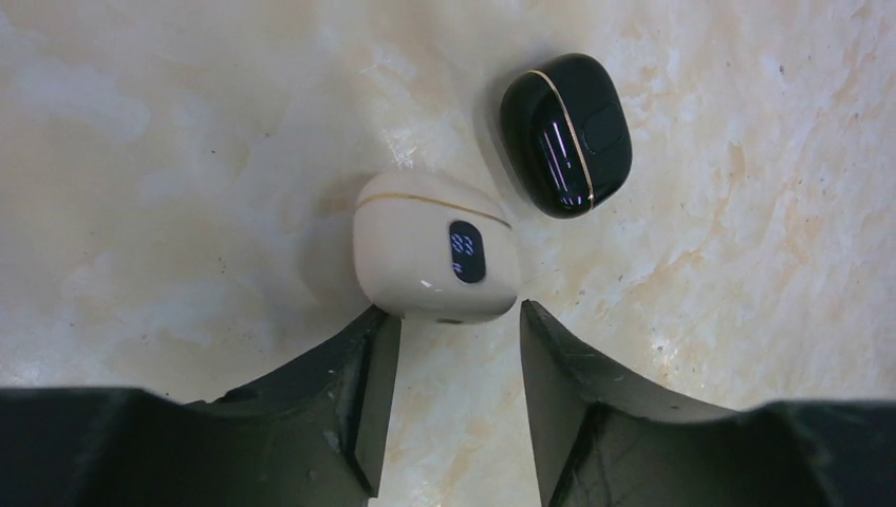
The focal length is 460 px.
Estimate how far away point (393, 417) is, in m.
0.159
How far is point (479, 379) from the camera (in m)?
0.174
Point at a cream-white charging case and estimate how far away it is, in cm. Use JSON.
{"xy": [436, 261], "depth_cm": 12.4}
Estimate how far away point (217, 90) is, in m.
0.122
